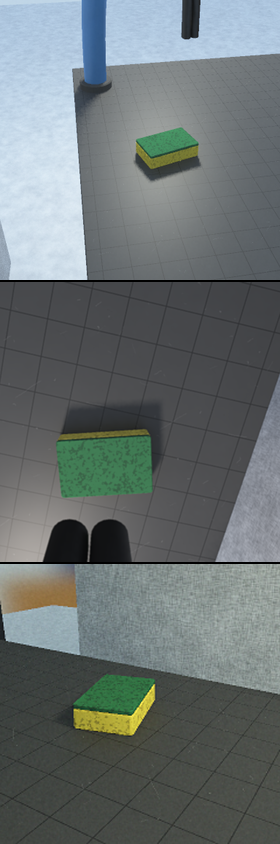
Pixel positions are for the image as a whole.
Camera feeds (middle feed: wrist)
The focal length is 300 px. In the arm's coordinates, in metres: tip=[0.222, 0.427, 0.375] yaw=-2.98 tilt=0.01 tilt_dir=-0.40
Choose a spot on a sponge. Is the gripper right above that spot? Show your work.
Sponge: at (105, 463)
Spot straight below the gripper: (101, 410)
Gap right in the picture ≈ 0.006 m
Gap up in the picture ≈ -0.059 m
Picture right, in the arm's axes = (cos(yaw), sin(yaw)) = (cos(-2.98), sin(-2.98)) = (-0.987, -0.161)
Picture up, in the arm's axes = (-sin(yaw), cos(yaw)) = (0.161, -0.987)
Move = gap right * picture right + gap up * picture up = 0.006 * (-0.987, -0.161) + (-0.059) * (0.161, -0.987) = (-0.015, 0.057) m
Target = tip + move = (0.222, 0.427) + (-0.015, 0.057) = (0.207, 0.484) m
Distance to move = sqrt((-0.015)^2 + 0.057^2) = 0.059 m
Lined up (within 0.02 m)? 0.059 >= 0.02, so no
